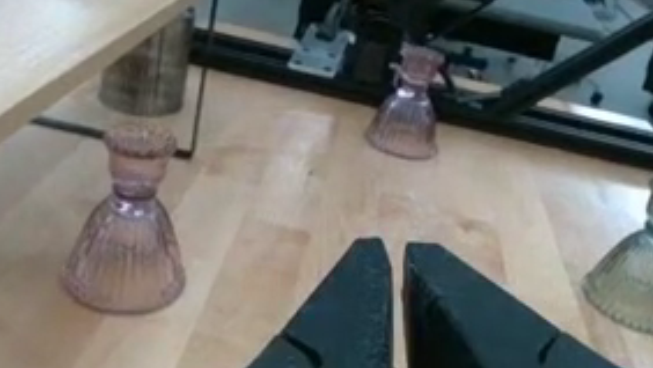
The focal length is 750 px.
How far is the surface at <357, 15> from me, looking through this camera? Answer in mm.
Roughly 766 mm
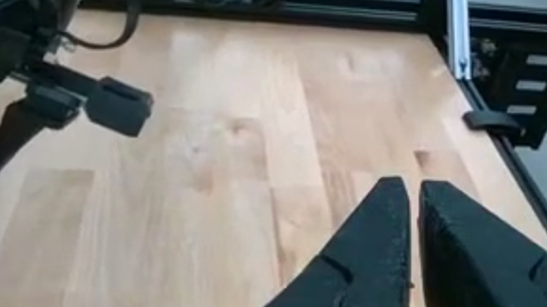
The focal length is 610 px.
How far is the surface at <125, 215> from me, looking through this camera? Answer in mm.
Roughly 477 mm
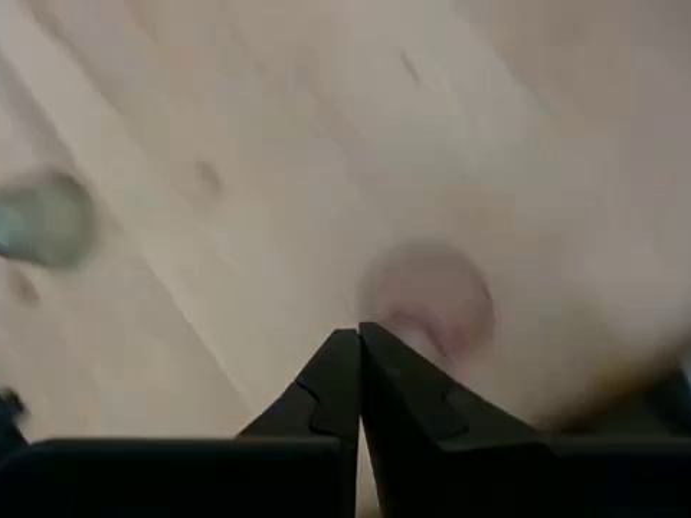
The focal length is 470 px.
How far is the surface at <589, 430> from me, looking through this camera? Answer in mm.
Roughly 243 mm
